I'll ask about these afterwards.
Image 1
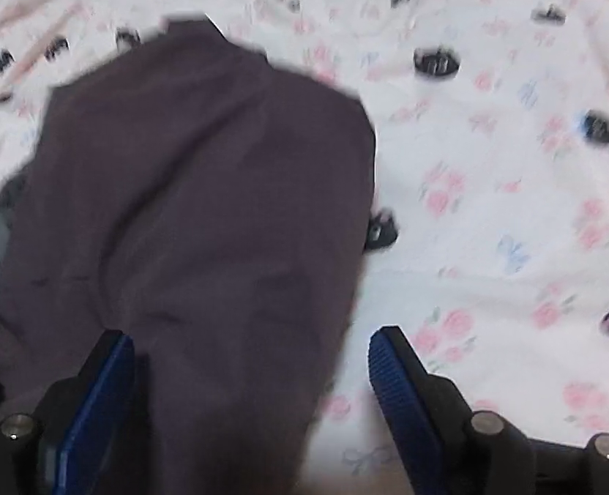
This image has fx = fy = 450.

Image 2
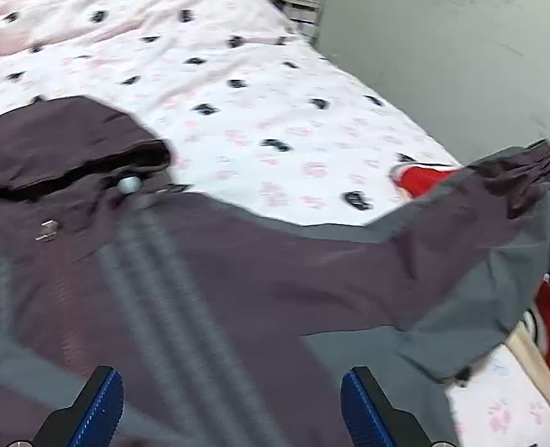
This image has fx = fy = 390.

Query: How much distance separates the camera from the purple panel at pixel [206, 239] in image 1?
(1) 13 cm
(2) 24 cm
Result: (1)
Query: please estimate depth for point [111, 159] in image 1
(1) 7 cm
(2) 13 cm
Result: (2)
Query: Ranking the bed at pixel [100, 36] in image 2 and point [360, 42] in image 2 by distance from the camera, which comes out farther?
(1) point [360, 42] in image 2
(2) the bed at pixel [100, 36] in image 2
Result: (1)
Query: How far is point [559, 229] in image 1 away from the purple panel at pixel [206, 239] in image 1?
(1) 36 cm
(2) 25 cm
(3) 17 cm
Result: (3)
